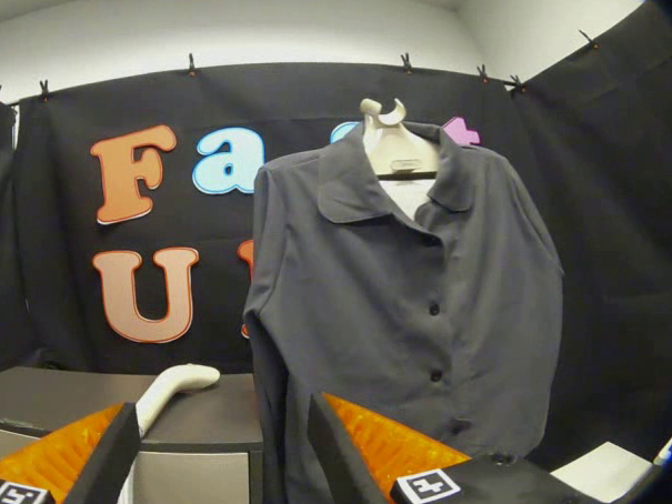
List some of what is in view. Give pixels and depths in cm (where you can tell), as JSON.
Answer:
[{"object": "grey box", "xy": [166, 486], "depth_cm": 34.2}, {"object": "dark grey button-up shirt", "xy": [404, 309], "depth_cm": 47.7}, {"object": "pale sheet", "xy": [604, 470]}, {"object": "white mannequin stand", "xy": [391, 137], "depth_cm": 56.7}]

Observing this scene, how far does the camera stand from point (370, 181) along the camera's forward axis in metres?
0.502

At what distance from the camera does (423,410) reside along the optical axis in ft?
1.491

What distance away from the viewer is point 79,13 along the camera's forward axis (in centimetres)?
119.9

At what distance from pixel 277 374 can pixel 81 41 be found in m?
1.925

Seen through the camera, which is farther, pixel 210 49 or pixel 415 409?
pixel 210 49

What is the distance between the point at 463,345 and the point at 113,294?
3.217ft

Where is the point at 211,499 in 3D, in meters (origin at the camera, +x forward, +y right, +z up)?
(0.353, -0.128, -0.375)

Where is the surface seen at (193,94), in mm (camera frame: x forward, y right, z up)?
(1104, -460, 647)

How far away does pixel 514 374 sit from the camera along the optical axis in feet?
1.631

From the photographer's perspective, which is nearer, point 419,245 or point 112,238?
point 419,245

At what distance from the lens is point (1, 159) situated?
0.815m

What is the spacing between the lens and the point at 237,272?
105.0cm

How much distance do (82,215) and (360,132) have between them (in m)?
0.939

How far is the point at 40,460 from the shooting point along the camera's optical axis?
2.59 inches

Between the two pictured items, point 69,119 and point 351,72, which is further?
point 351,72

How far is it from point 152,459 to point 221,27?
1874mm

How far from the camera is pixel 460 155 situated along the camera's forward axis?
55.6 cm
